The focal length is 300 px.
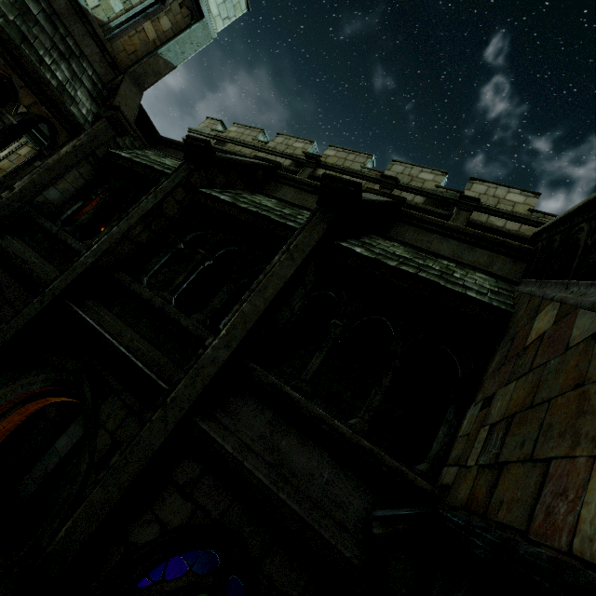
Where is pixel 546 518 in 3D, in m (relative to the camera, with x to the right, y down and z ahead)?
(1.06, 0.94, 1.27)

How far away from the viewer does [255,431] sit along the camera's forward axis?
3.67 metres

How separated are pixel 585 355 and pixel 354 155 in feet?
41.7

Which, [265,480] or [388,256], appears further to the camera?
[388,256]

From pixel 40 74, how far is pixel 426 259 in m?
8.92

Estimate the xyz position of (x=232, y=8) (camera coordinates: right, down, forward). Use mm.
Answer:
(-2301, -10135, 10445)

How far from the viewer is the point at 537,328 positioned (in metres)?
2.65

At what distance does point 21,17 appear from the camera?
6172mm

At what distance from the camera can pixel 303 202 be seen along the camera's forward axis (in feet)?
24.8

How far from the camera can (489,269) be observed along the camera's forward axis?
5664 mm

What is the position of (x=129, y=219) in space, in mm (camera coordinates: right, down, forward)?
(-3323, -1555, 5891)

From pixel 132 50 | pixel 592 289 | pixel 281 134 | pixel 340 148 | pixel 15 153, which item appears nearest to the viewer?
pixel 592 289

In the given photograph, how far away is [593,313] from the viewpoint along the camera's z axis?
1.78 metres

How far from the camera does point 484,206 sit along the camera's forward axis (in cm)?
987

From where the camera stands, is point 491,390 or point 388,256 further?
point 388,256

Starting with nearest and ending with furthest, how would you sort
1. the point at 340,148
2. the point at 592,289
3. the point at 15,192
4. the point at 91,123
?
the point at 592,289, the point at 15,192, the point at 91,123, the point at 340,148

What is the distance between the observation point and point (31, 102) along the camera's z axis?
6.69 m

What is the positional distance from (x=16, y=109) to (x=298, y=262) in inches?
293

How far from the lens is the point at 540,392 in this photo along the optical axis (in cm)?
194

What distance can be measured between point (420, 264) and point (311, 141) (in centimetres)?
1106

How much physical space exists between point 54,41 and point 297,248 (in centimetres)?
794

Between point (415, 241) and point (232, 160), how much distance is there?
4.49 meters

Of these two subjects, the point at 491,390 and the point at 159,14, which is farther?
the point at 159,14
